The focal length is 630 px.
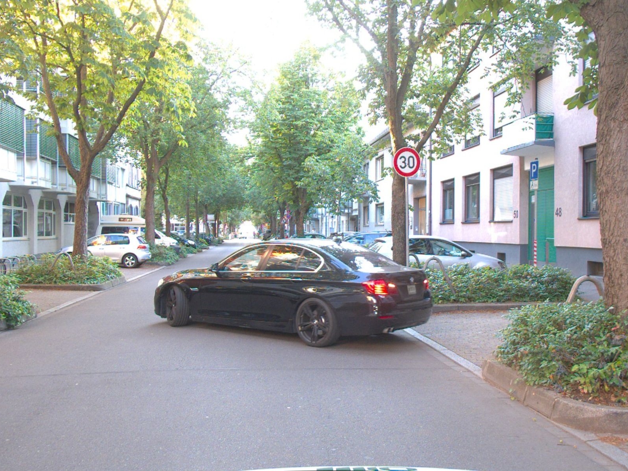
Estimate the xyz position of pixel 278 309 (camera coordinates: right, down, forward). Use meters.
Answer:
(-0.50, 1.01, 9.03)

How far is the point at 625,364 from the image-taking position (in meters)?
5.30

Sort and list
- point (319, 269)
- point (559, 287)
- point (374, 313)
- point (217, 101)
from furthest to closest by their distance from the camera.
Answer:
point (217, 101), point (559, 287), point (319, 269), point (374, 313)

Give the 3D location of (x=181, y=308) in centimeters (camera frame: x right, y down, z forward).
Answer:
(-216, 114, 1039)

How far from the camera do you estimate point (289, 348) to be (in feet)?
28.1

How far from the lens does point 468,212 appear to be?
2726 centimetres

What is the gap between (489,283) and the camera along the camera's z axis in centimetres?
1299

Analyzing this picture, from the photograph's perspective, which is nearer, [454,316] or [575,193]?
[454,316]

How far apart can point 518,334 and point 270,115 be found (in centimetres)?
3111

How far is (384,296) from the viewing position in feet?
27.4

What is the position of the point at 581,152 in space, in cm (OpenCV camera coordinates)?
(749, -222, 1755)

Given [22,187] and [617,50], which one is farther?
[22,187]

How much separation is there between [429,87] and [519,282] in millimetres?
4877

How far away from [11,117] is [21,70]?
15749 millimetres

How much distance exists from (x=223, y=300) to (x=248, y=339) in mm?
918

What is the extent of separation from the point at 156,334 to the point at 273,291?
80.0 inches

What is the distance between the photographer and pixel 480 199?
2525cm

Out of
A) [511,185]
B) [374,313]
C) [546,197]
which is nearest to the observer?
[374,313]

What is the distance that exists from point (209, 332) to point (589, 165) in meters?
12.4

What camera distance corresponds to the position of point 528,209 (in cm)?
2147

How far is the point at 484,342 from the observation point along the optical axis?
29.3 feet

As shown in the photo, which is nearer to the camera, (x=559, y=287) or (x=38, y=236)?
(x=559, y=287)

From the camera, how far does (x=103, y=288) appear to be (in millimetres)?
17733
